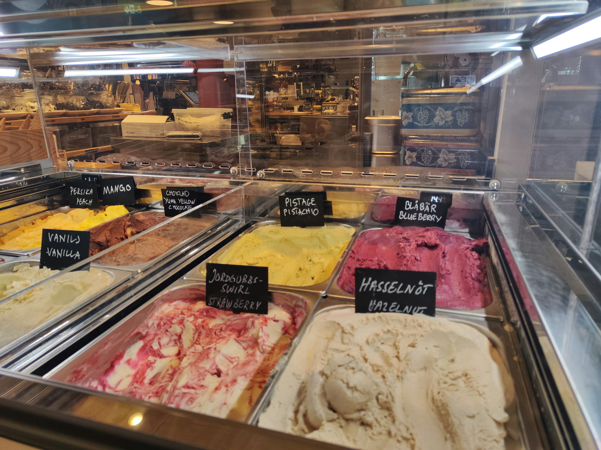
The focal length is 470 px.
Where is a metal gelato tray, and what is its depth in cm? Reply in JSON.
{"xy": [144, 312], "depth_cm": 47.5}
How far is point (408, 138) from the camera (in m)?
0.653
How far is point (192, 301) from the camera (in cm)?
51.3
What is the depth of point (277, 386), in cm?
37.2
